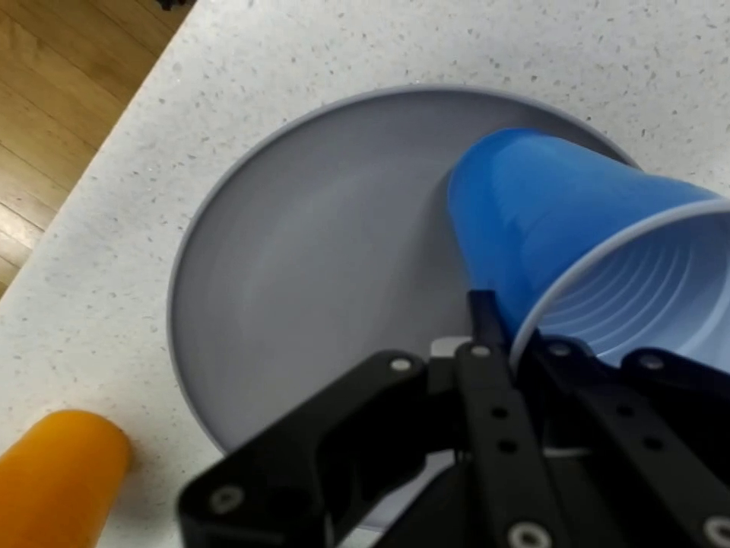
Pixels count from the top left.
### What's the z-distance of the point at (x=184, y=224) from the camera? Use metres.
Approx. 0.28 m.

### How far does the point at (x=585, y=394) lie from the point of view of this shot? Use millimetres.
Approx. 103 mm.

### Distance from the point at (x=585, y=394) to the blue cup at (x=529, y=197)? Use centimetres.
Approx. 8 cm.

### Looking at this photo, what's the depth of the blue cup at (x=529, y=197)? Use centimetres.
Approx. 17 cm.

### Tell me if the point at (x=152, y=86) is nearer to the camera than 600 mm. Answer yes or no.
Yes.

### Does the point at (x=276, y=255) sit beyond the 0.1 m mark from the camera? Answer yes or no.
Yes.

